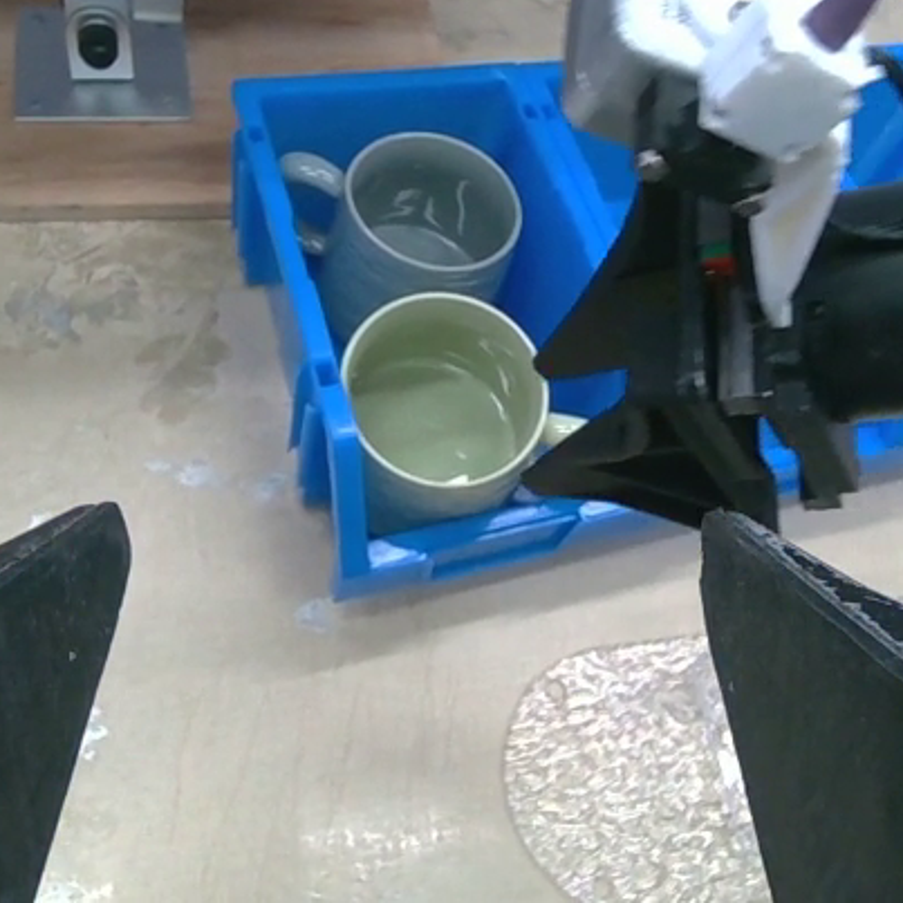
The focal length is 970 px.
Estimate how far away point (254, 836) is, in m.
0.39
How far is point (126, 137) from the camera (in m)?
0.56
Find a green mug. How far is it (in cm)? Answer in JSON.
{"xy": [449, 406], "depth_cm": 47.8}
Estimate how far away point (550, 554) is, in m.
0.49
